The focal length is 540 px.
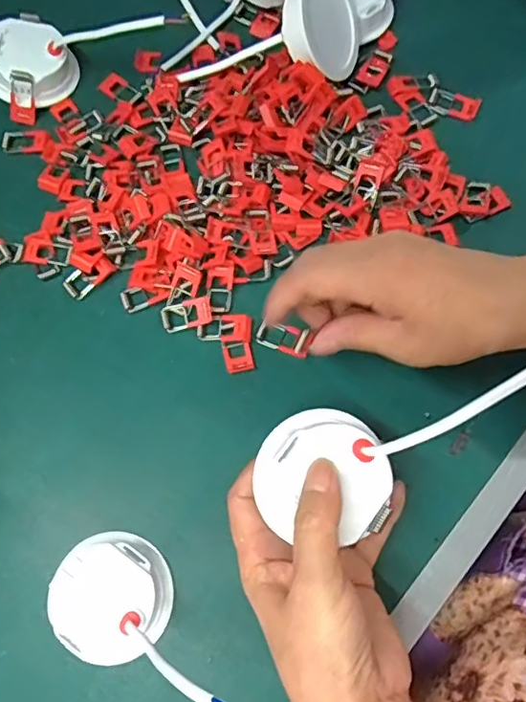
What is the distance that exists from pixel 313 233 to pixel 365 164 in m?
0.06

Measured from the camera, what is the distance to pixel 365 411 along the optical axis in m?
0.35

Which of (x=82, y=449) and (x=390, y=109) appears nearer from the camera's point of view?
(x=82, y=449)

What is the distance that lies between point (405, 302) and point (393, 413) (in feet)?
0.35

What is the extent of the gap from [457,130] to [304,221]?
15.1 centimetres

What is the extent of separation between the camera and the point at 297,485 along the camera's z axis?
10.25 inches

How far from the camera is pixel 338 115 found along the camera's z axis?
1.372 ft

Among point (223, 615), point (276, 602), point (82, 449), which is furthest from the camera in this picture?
point (82, 449)

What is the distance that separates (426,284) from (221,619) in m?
0.22

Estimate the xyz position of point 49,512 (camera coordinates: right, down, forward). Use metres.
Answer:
(-0.136, 0.102, 0.334)

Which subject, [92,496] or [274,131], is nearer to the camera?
[92,496]

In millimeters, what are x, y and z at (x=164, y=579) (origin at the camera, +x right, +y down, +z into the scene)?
(-59, 135, 310)

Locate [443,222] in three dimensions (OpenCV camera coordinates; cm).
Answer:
(12.6, -8.9, 39.3)

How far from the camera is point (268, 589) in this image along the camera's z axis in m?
0.25

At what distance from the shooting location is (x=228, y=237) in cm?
39.4

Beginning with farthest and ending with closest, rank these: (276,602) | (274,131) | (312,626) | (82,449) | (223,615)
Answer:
(274,131) > (82,449) > (223,615) > (276,602) > (312,626)

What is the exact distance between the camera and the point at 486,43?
0.45 m

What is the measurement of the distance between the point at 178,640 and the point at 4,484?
148mm

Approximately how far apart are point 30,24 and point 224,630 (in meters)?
0.46

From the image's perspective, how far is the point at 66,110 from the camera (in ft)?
1.43

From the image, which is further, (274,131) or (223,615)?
(274,131)

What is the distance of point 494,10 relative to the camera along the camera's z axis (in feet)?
1.52

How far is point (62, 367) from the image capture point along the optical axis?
14.42 inches
